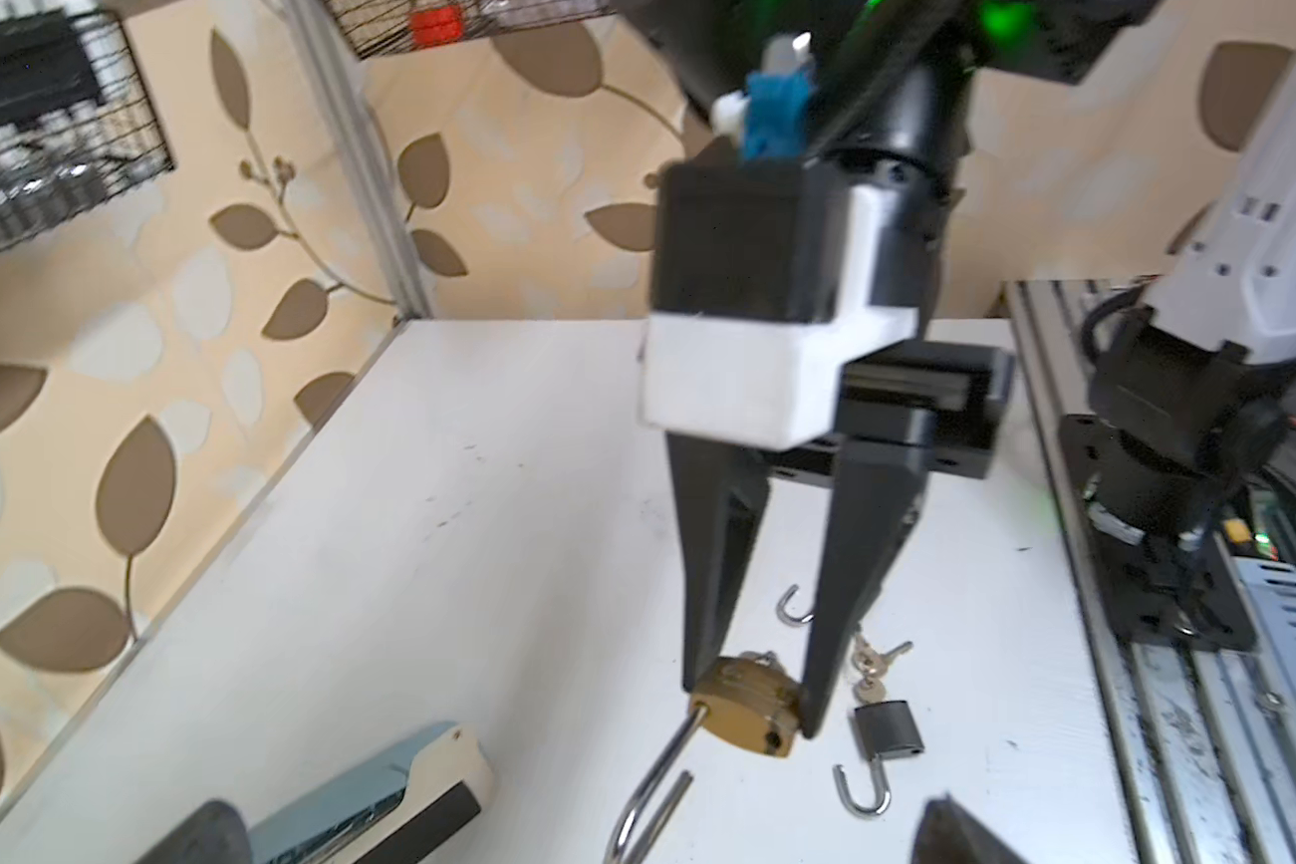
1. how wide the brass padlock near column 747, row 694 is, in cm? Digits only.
2.9
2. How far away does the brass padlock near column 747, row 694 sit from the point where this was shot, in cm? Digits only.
19.3
